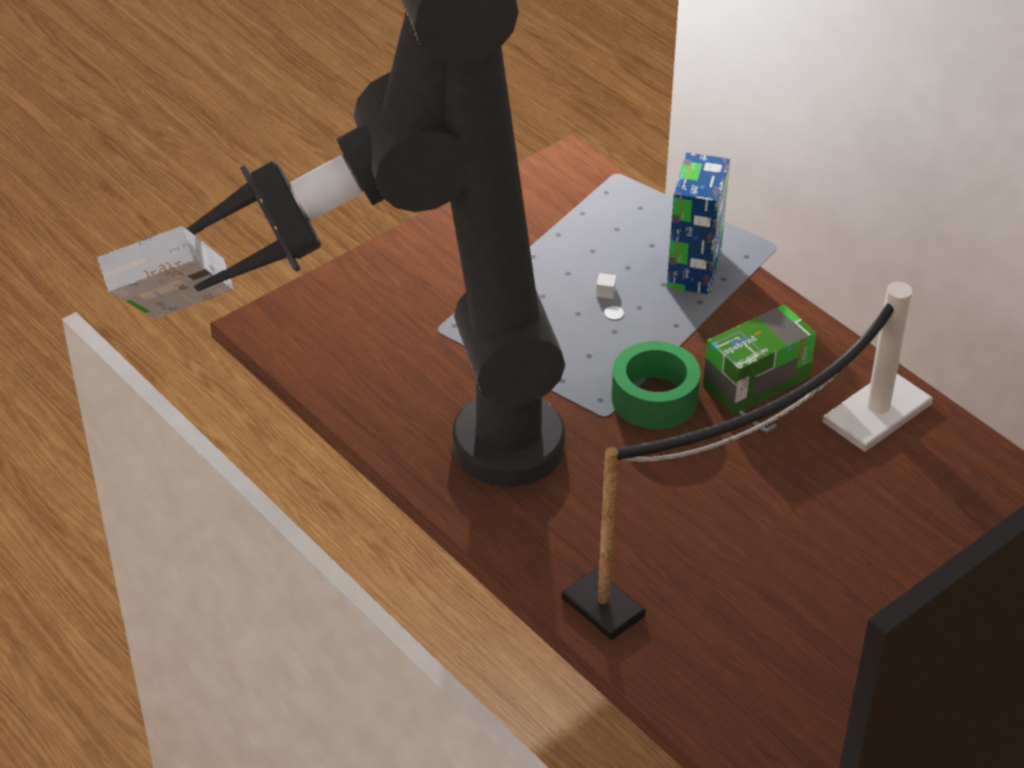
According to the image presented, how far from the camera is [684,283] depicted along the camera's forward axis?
2675mm

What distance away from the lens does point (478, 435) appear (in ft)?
8.004

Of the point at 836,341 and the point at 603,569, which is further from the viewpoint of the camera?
the point at 836,341

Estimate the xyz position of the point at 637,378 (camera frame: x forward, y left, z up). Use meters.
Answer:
(2.558, -0.158, 0.007)

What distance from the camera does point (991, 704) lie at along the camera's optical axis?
203.0 cm

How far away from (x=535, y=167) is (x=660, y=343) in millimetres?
450

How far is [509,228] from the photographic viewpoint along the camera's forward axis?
86.05 inches

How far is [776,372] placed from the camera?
251.6 cm

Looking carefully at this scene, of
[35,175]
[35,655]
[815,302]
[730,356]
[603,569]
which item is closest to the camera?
[603,569]

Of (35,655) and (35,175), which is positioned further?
(35,175)

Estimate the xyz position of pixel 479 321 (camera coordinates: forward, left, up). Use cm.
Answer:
(228.9, 3.7, 7.1)

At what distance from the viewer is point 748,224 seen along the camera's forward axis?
10.056 ft

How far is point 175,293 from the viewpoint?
7.094 ft

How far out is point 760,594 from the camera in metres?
2.310

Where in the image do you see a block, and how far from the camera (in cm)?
(606, 286), 265.9 cm

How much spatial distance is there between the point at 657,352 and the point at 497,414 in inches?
10.27

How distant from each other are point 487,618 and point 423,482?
972mm

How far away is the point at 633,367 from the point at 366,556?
1.057 metres
